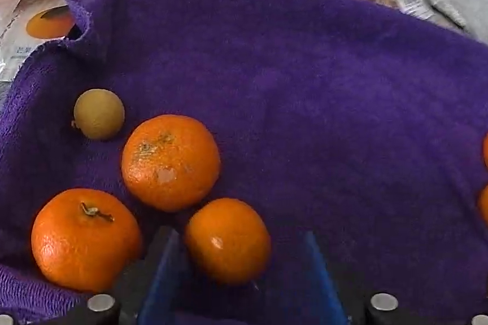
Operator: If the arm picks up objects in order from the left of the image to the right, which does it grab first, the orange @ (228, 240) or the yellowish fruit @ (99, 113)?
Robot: the yellowish fruit
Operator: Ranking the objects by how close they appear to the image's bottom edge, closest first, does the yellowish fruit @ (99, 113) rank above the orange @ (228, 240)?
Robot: no
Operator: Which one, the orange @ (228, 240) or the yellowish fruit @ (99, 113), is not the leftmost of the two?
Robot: the orange
